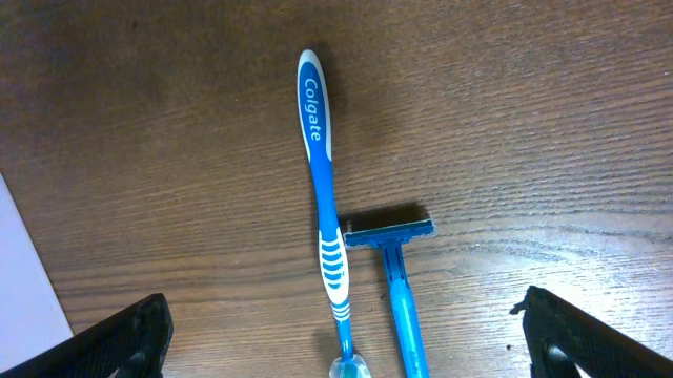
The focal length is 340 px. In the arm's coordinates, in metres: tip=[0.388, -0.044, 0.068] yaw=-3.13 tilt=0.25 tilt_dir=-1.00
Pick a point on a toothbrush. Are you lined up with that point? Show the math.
Toothbrush: pixel (334, 268)
Spot straight below the gripper: (353, 232)
Offset right in the picture ≈ -0.008 m
Offset up in the picture ≈ -0.018 m
Picture right, in the arm's axes = (cos(yaw), sin(yaw)) = (cos(-3.13), sin(-3.13)) = (-1.000, -0.012)
Picture up, in the arm's axes = (-sin(yaw), cos(yaw)) = (0.012, -1.000)
Move = offset right × picture right + offset up × picture up = -0.008 × (-1.000, -0.012) + (-0.018) × (0.012, -1.000) = (0.008, 0.018) m
Goal = tip + move = (0.388, -0.044) + (0.008, 0.018) = (0.396, -0.026) m
Distance to move = √(0.008² + 0.018²) = 0.01970 m
Lined up (within 0.02 m)? 0.01970 < 0.02, so yes
